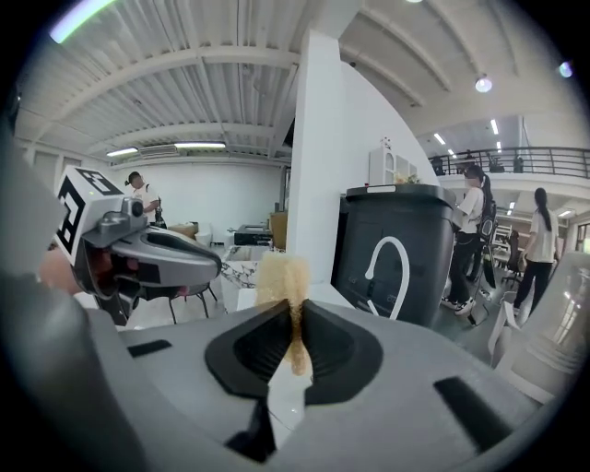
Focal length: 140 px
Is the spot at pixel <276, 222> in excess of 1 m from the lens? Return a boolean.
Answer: True
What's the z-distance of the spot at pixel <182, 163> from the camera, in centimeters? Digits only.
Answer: 333.1
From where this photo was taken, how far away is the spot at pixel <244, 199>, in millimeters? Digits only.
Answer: 4079
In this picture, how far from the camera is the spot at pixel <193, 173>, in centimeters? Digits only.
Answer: 349.8
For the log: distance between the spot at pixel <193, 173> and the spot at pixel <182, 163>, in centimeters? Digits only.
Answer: 51.1
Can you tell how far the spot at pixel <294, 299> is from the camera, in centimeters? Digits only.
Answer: 10.4
